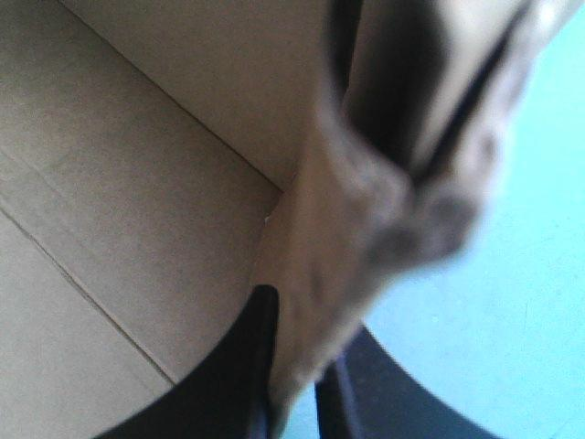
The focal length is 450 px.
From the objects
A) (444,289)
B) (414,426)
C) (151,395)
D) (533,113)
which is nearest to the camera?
(414,426)

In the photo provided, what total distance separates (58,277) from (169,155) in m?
0.077

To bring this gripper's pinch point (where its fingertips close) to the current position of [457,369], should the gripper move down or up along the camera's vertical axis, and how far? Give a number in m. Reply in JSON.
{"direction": "down", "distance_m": 0.045}

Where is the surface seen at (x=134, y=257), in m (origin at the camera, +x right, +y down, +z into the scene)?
(-0.072, 0.027, 0.208)

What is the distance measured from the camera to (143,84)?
25.1 centimetres

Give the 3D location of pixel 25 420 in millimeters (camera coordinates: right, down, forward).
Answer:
(-102, 85, 175)

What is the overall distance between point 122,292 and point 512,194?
207mm

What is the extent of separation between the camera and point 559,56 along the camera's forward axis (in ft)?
0.991

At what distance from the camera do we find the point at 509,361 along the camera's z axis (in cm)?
21.1

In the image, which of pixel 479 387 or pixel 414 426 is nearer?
pixel 414 426

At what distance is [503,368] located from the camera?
20.9 cm

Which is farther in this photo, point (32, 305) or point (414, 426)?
point (32, 305)

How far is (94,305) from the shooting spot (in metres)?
0.197

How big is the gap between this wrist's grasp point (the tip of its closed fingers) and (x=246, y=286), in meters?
0.091

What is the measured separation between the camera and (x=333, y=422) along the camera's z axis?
0.074m

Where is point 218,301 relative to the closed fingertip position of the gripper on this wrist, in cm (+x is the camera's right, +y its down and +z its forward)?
(-3.4, 1.5, 8.3)

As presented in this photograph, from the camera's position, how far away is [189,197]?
0.226 meters

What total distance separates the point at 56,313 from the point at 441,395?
6.68 inches

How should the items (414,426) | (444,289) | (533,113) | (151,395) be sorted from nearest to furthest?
(414,426) < (151,395) < (444,289) < (533,113)

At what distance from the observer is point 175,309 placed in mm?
201

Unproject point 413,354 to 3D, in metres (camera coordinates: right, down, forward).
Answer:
(0.055, 0.071, 0.206)

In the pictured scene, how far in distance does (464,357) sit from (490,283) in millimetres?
40

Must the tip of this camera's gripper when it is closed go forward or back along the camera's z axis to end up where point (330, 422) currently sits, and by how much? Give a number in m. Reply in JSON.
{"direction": "back", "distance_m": 0.044}

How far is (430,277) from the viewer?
22.3 centimetres

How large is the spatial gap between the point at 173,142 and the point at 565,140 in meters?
0.228

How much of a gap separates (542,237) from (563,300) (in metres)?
0.034
